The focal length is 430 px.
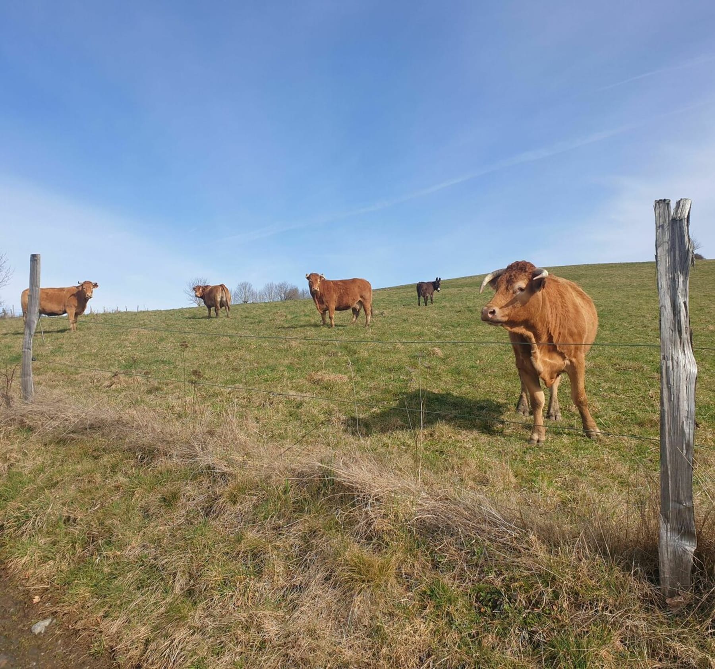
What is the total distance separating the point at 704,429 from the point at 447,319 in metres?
14.3

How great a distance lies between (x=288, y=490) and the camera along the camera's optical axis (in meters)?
3.99

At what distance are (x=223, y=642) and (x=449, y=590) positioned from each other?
4.94 ft

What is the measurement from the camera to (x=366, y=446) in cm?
565

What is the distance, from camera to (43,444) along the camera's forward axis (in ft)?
18.3

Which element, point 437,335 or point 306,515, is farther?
point 437,335

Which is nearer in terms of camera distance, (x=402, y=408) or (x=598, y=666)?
(x=598, y=666)

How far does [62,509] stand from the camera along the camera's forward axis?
4.21 m

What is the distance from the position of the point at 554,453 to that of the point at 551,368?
1.19 metres

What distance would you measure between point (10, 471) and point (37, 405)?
67.4 inches

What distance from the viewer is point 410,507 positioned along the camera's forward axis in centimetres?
345

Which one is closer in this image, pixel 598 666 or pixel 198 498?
pixel 598 666

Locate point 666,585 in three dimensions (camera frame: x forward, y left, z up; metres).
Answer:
(2.59, -1.84, -1.49)

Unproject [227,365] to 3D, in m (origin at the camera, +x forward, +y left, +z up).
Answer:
(11.64, 3.47, -0.83)

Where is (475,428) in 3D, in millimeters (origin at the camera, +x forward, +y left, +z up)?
(6754, -1829, -1465)

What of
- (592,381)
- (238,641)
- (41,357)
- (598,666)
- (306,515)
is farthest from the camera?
(41,357)

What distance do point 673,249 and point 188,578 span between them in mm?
4001

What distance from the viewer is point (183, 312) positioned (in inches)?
1093

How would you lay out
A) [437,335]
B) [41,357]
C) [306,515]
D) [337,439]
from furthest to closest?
[437,335]
[41,357]
[337,439]
[306,515]

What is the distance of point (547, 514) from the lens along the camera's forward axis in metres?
3.21

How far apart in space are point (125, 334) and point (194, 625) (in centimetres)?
1650

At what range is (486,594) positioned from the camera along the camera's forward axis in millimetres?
2816

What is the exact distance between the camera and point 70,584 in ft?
11.3
